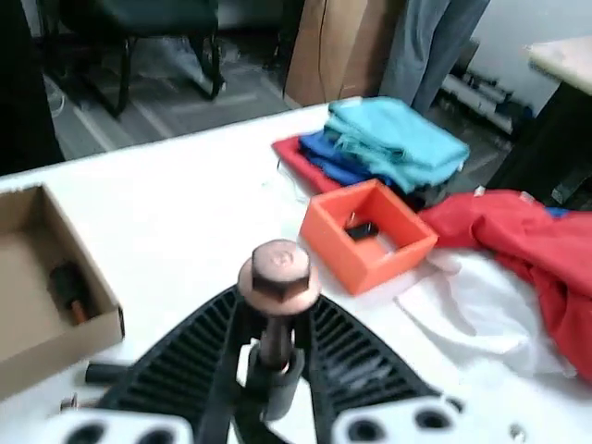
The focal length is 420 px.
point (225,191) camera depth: 48 cm
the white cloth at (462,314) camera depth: 41 cm
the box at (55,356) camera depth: 29 cm
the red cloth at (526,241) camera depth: 41 cm
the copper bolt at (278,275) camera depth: 11 cm
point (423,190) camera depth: 50 cm
